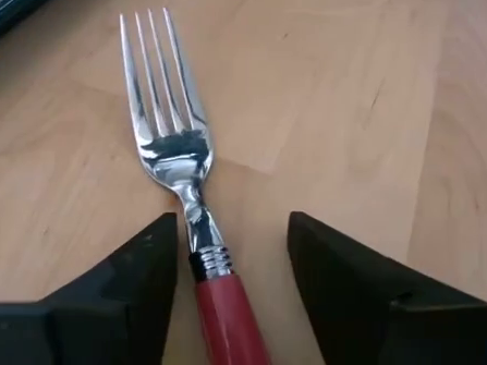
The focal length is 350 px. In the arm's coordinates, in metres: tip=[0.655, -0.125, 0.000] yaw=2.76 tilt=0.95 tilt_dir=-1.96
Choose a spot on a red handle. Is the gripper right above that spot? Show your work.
Red handle: at (230, 311)
Spot straight below the gripper: (232, 235)
Error right in the picture ~ -0.002 m
Error up in the picture ~ -0.025 m
Picture right, in the arm's axes = (cos(yaw), sin(yaw)) = (cos(2.76), sin(2.76)) = (-0.928, 0.372)
Picture up, in the arm's axes = (-sin(yaw), cos(yaw)) = (-0.372, -0.928)
Move = error right * picture right + error up * picture up = -0.002 * (-0.928, 0.372) + (-0.025) * (-0.372, -0.928) = (0.011, 0.022) m
Goal = tip + move = (0.655, -0.125) + (0.011, 0.022) = (0.666, -0.103) m
Distance to move = sqrt(0.011**2 + 0.022**2) = 0.025 m
Lined up (within 0.02 m)? 0.025 >= 0.02, so no
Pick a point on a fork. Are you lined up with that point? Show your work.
Fork: at (177, 153)
Spot straight below the gripper: (232, 235)
Error right in the picture ~ -0.018 m
Error up in the picture ~ 0.026 m
Picture right, in the arm's axes = (cos(yaw), sin(yaw)) = (cos(2.76), sin(2.76)) = (-0.928, 0.372)
Picture up, in the arm's axes = (-sin(yaw), cos(yaw)) = (-0.372, -0.928)
Move = error right * picture right + error up * picture up = -0.018 * (-0.928, 0.372) + 0.026 * (-0.372, -0.928) = (0.007, -0.031) m
Goal = tip + move = (0.655, -0.125) + (0.007, -0.031) = (0.662, -0.156) m
Distance to move = sqrt(0.007**2 + (-0.031)**2) = 0.032 m
Lined up (within 0.02 m)? 0.032 >= 0.02, so no
